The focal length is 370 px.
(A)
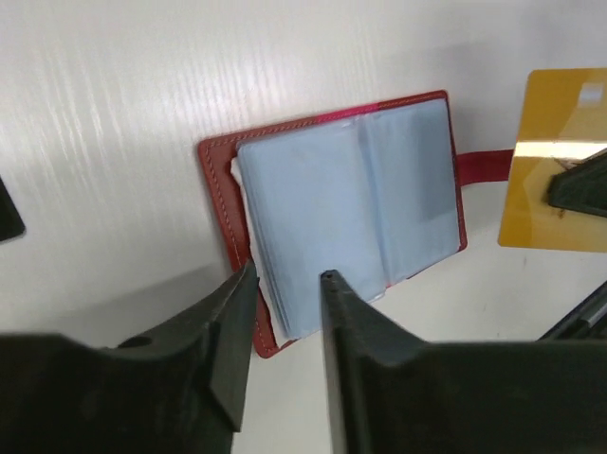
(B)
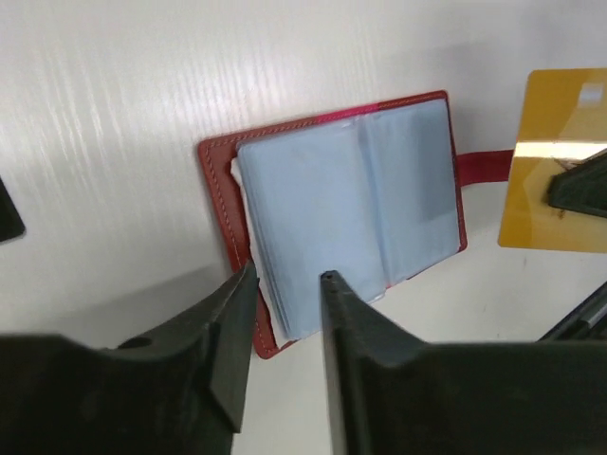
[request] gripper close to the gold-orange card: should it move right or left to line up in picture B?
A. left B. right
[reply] B
